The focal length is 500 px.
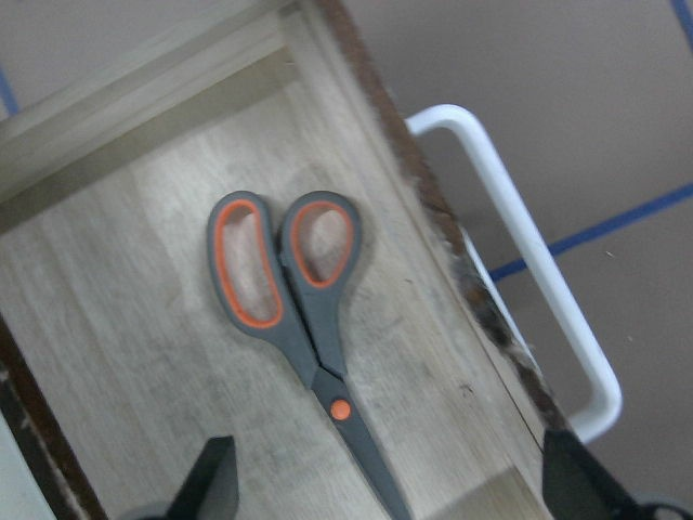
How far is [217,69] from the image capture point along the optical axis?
0.773 ft

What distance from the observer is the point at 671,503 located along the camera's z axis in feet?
1.216

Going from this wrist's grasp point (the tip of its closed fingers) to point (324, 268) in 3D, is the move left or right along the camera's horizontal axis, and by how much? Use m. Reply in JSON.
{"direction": "left", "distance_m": 0.024}

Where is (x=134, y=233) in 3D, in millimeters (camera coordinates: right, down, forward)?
(-107, -14, 252)

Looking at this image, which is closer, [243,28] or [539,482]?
[243,28]

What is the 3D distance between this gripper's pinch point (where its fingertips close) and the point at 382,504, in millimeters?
115

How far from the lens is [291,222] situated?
246mm

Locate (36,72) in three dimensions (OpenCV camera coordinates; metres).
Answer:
(-0.236, -0.144, 0.379)

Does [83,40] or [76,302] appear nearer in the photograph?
[76,302]

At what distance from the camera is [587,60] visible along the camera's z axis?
13.97 inches

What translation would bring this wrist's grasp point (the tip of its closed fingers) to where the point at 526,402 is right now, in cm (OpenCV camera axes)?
(5.9, -0.2, 3.9)

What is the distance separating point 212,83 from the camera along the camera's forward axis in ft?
0.809

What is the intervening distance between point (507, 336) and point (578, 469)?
80 millimetres

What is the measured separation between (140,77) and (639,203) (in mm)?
333

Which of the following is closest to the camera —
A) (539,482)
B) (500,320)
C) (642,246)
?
(500,320)

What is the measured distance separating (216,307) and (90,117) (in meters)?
0.104

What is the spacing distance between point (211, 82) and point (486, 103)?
20.5cm

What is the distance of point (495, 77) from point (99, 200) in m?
0.274

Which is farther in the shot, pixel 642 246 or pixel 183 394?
pixel 642 246

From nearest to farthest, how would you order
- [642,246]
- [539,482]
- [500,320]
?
[500,320] < [539,482] < [642,246]

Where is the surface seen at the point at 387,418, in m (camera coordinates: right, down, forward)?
(0.020, 0.080, 0.256)

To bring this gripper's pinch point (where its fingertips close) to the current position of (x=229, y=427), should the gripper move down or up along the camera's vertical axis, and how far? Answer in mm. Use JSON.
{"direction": "down", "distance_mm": 26}

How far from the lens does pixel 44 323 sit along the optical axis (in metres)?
0.253

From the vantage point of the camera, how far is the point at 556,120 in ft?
1.177

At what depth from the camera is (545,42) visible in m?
0.356

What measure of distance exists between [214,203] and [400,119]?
0.360 ft

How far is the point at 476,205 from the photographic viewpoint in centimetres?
36.6
